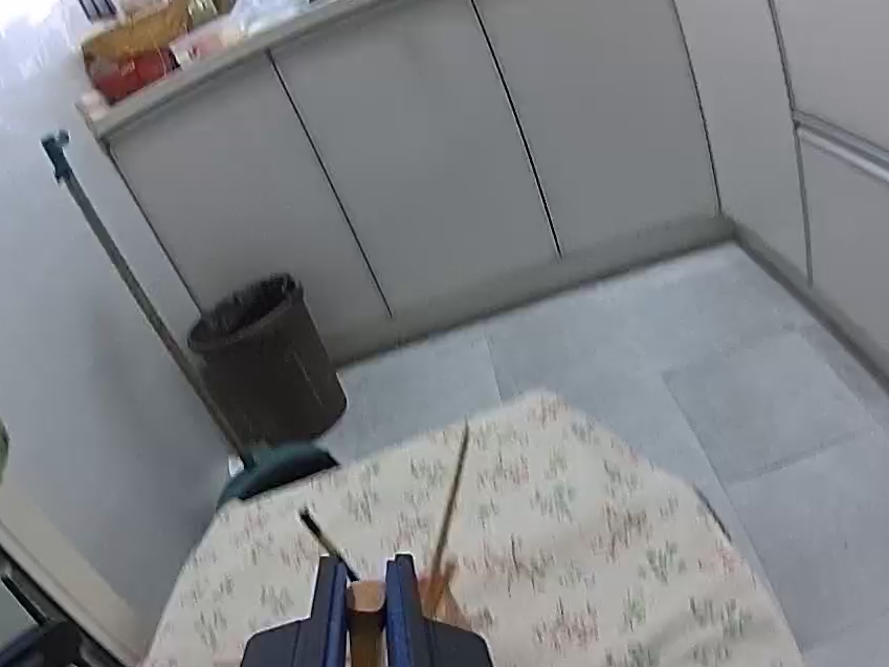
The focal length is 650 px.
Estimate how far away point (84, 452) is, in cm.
92.9
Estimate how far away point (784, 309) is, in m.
1.07
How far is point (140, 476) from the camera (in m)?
1.06
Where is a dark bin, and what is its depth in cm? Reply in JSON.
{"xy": [270, 377], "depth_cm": 125.7}
